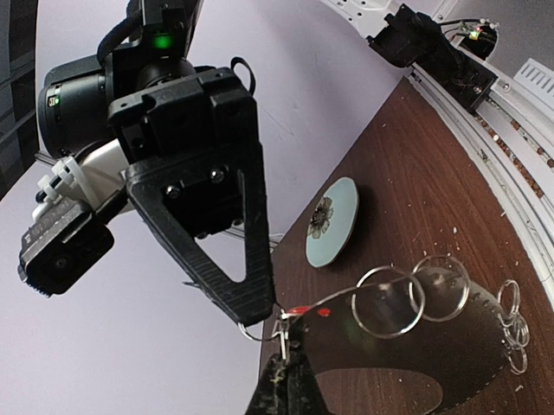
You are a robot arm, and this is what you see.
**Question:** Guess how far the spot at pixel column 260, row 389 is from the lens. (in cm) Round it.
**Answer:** Approx. 7 cm.

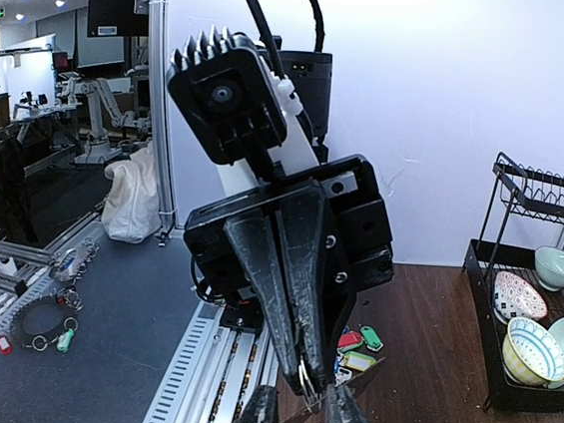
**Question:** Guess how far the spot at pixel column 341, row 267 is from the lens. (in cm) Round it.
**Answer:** Approx. 15 cm.

